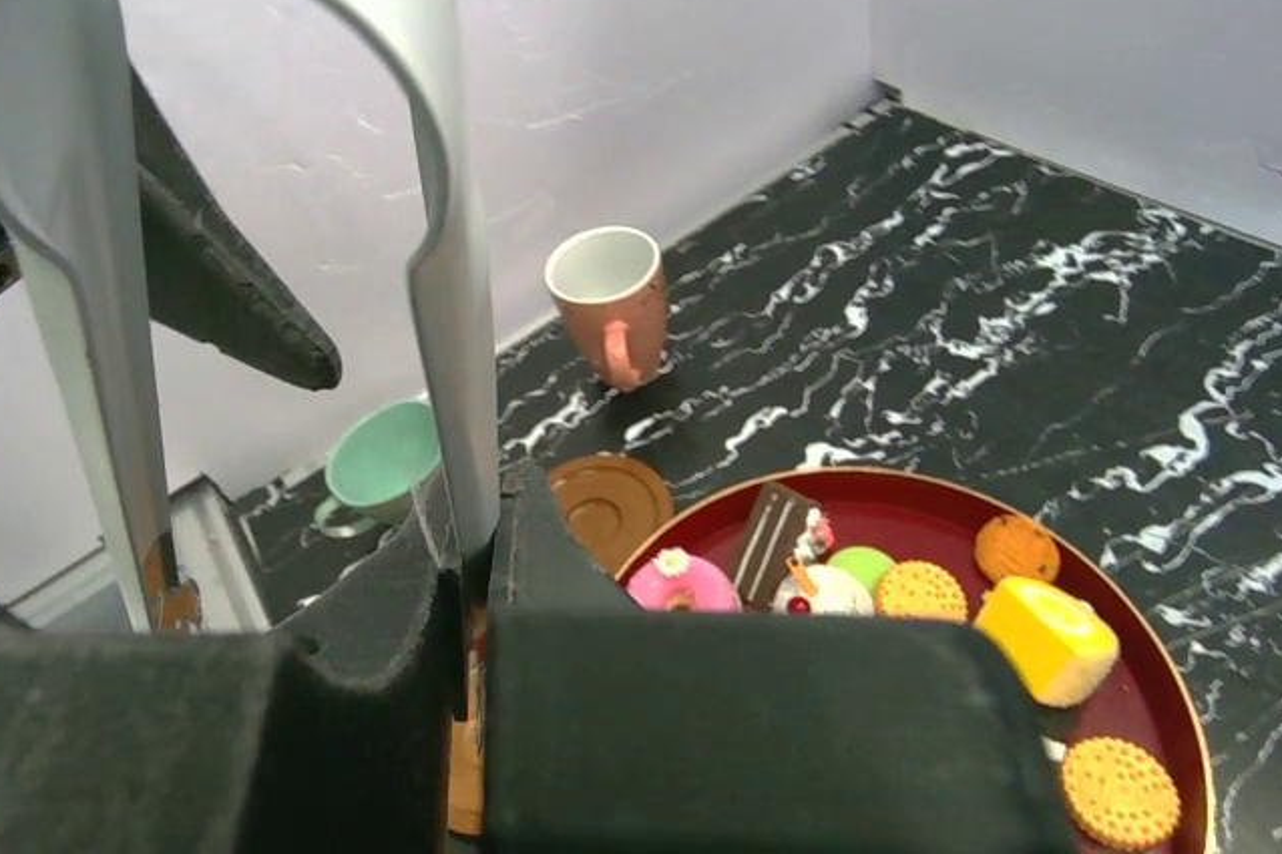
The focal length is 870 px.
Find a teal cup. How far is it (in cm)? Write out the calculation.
Pixel: (376, 459)
Endpoints: (365, 418), (404, 496)
Span in the image = sqrt((404 - 365)^2 + (496 - 418)^2) = 87 px
Real span: about 6.5 cm
Distance from the camera = focal length * real span / span in the image = 870 * 6.5 / 87 = 65.0 cm
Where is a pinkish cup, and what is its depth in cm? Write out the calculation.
Pixel: (611, 302)
Endpoints: (587, 229), (651, 379)
Span in the image = sqrt((651 - 587)^2 + (379 - 229)^2) = 163 px
Real span: about 12.0 cm
Distance from the camera = focal length * real span / span in the image = 870 * 12.0 / 163 = 64.0 cm
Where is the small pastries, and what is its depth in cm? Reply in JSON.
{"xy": [1049, 637], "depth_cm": 41.2}
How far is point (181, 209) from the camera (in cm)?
17.2
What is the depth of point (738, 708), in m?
0.032
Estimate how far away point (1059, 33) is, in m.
0.681
